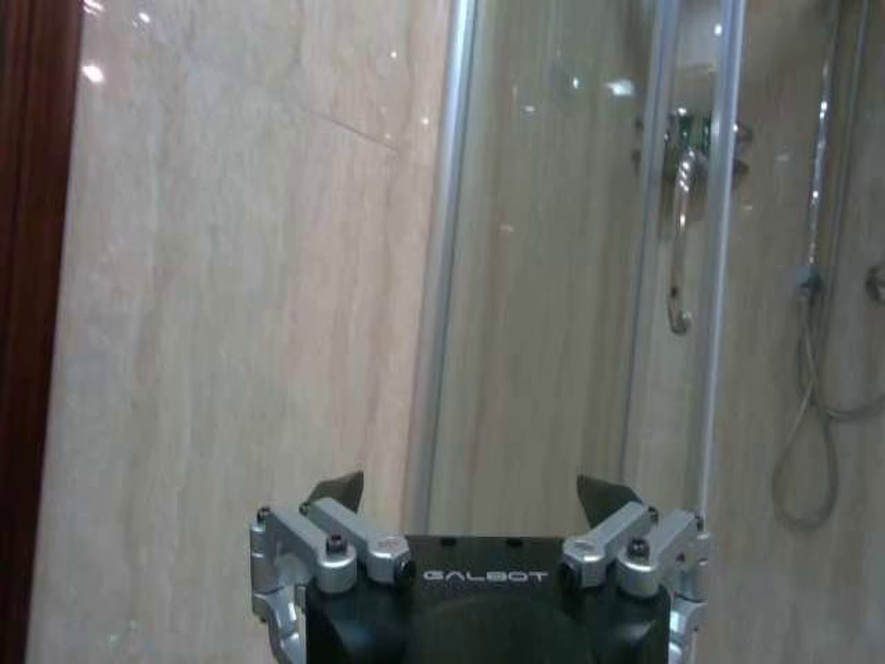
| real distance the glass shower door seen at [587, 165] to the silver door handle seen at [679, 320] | 20.6 centimeters |
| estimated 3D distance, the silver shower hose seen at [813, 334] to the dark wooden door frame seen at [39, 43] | 146.3 centimeters |
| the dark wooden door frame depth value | 47.3 centimeters |
